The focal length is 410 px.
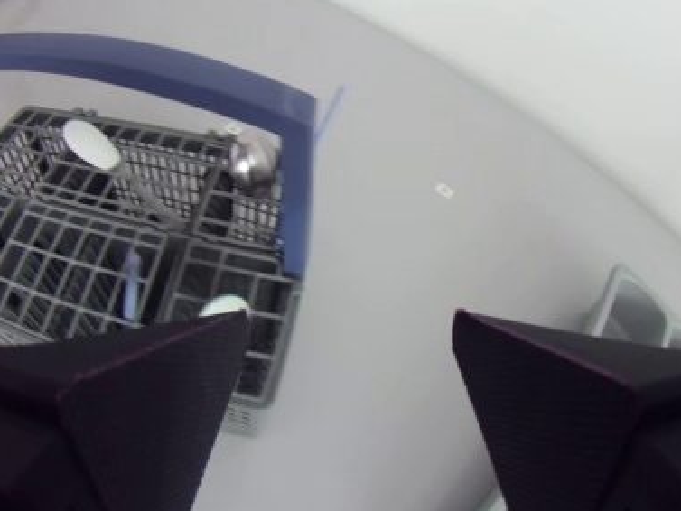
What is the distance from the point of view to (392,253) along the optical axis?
366 millimetres

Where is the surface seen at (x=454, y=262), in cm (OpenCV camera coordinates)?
(10.6, 0.8, 37.4)

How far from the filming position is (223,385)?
0.090 m

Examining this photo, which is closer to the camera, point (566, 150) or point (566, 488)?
point (566, 488)

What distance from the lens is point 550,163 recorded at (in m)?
0.508

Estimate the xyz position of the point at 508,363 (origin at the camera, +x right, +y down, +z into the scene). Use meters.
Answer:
(0.035, 0.023, 0.079)

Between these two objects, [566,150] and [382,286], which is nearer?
[382,286]

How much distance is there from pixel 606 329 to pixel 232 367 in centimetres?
40.2

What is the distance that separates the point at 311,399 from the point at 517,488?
21.9cm

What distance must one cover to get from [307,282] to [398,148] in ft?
0.672

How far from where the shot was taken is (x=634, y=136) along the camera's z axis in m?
0.476

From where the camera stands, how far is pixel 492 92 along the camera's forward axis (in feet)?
1.910

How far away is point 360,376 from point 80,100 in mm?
429

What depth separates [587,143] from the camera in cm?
53.4

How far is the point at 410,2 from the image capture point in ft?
1.879

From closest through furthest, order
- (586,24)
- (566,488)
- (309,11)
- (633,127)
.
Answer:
(566,488), (586,24), (633,127), (309,11)

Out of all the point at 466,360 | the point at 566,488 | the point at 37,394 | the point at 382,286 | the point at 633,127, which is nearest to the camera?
the point at 37,394

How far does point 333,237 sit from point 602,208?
1.268ft

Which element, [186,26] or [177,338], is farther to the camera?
[186,26]

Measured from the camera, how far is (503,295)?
364 mm

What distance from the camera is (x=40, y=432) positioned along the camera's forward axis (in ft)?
0.116

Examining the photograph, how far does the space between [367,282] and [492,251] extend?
14.0 centimetres

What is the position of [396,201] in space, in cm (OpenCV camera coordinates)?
(5.5, -5.3, 40.2)
